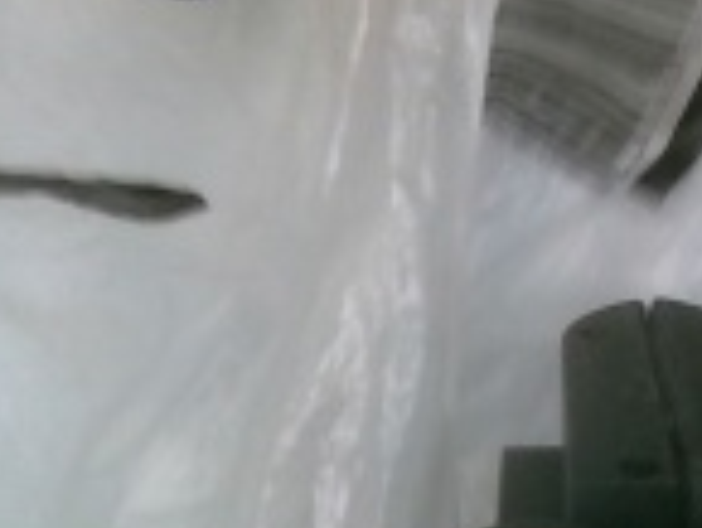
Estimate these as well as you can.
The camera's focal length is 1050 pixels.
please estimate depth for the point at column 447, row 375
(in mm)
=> Around 119 mm.
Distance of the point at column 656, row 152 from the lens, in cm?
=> Around 11.2 cm.
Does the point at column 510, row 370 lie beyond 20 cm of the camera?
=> No.
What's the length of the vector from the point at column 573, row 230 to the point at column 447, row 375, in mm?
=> Around 22 mm.
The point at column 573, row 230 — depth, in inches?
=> Around 4.5 in.
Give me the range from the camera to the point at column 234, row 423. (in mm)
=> Around 128 mm.
